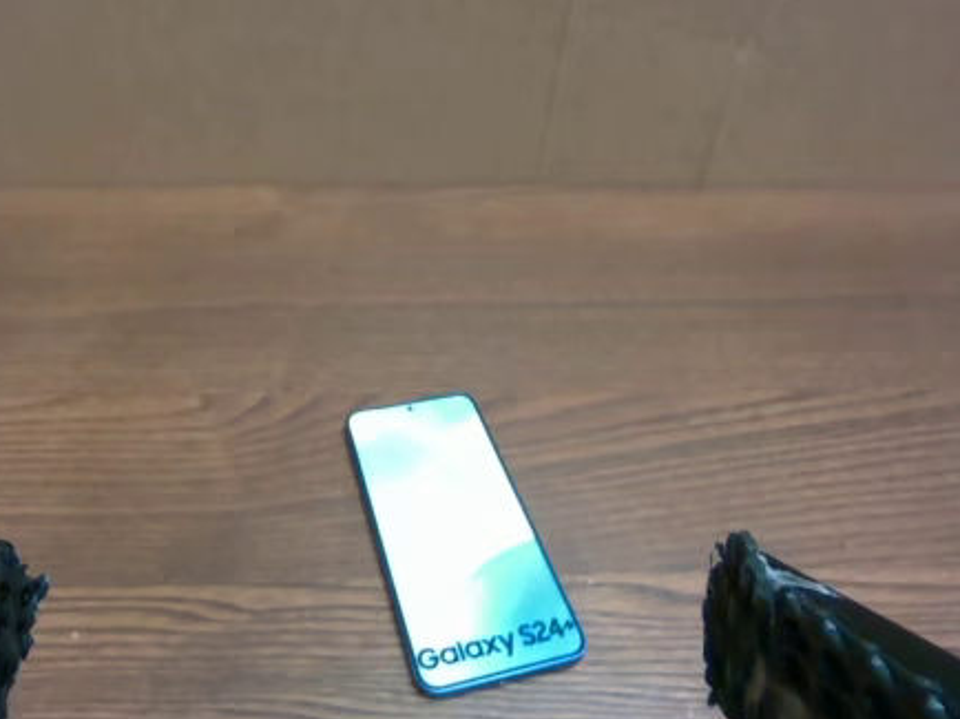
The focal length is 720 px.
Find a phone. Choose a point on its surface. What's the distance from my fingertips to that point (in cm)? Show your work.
Where the fingertips would meet: pixel (371, 581), depth ~ 9.5 cm
Phone: pixel (461, 540), depth ~ 34.0 cm
Forward = object depth - fingertip depth = 34.0 - 9.5 = 24.5 cm
Right of the fingertips ~ 4.0 cm
Down from the fingertips ~ 6.7 cm
Total distance = sqrt(forward**2 + right**2 + down**2) = sqrt(24.5**2 + 4.0**2 + 6.7**2) = 25.7 cm
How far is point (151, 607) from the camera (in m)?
0.320
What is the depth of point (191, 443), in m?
0.394
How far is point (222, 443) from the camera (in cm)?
39.4
